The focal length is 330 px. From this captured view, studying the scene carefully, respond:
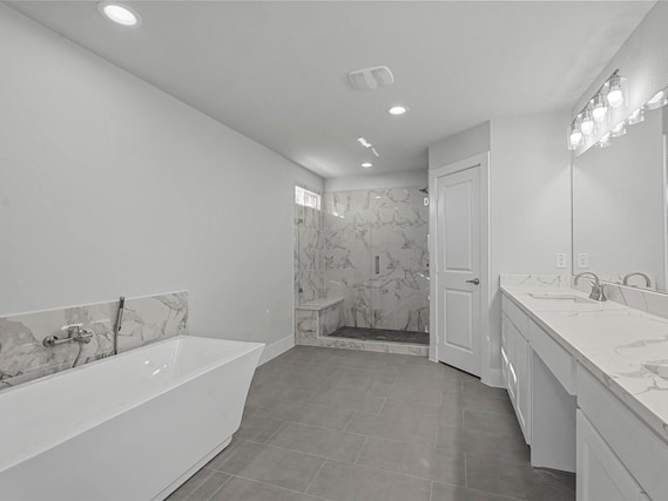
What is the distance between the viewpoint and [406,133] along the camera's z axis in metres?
3.40

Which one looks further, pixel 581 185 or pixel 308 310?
pixel 308 310

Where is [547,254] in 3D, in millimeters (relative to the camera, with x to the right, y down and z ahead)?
(1937, 31, 2878)

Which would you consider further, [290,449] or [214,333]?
[214,333]

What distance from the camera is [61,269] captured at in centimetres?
194

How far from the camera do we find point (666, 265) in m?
1.57

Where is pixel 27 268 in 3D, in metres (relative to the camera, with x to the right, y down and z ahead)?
(-1.62, 0.09, 1.79)

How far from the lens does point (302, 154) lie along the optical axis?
4.21 metres

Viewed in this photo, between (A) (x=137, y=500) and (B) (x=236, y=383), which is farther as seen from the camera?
(B) (x=236, y=383)

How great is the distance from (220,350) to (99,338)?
724 millimetres

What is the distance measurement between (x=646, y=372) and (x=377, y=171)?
4561 millimetres

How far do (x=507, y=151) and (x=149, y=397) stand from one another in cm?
326

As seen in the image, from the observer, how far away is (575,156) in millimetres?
2742

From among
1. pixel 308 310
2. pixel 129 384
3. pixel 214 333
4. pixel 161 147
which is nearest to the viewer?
pixel 129 384

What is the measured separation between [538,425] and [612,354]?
1035 millimetres

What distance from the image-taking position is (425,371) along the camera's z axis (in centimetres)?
345

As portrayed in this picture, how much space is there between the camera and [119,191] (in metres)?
2.24

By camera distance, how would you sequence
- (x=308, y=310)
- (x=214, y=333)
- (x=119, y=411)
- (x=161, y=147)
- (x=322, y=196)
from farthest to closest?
(x=322, y=196) → (x=308, y=310) → (x=214, y=333) → (x=161, y=147) → (x=119, y=411)

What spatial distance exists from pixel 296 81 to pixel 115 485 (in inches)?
98.3

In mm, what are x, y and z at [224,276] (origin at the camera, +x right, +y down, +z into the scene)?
(-1053, 249, 3217)

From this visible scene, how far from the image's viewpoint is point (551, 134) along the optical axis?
2.85 m

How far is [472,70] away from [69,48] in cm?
252

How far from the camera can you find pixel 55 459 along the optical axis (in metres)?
1.14
